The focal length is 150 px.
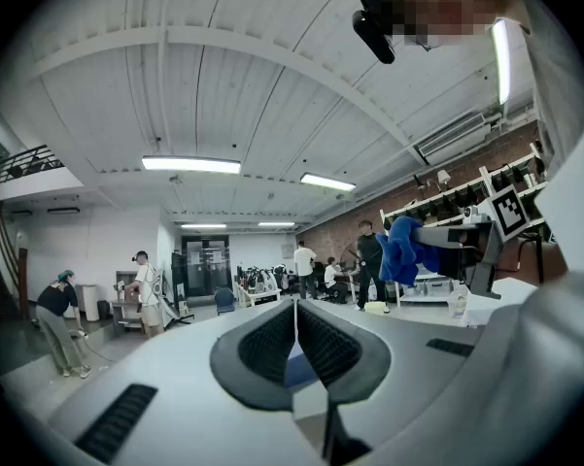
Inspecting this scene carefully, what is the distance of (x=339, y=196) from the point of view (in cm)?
308.7

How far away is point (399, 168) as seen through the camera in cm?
267.1

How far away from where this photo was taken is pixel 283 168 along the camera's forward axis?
246.3 cm

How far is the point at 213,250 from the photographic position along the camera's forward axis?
5.098 meters

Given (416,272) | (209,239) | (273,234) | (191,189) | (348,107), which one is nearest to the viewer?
(416,272)

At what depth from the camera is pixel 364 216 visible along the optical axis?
3.795 m

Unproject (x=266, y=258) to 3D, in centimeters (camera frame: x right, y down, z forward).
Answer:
(-100.2, 102.5, 571.7)

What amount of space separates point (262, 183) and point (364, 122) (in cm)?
198.8

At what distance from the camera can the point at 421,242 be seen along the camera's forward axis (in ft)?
0.601

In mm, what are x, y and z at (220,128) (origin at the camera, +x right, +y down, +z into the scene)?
(-874, -1253, 1431)

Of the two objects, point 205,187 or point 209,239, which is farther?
point 209,239

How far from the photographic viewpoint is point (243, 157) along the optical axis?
2023mm

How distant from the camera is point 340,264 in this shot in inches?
173.76

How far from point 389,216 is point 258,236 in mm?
4657

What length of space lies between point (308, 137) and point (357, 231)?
3.058 meters

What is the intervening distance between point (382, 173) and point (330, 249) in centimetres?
290.6

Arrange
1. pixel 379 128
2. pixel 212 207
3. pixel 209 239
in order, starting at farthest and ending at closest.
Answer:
pixel 209 239
pixel 212 207
pixel 379 128

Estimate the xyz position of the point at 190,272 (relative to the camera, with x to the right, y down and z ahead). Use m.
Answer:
(-3.595, 1.421, 4.568)

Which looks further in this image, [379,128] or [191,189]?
[191,189]

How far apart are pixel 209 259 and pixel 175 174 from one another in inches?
156.39

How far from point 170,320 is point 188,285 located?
6.693 ft

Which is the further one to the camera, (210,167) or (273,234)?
(273,234)

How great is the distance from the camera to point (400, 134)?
1604 millimetres
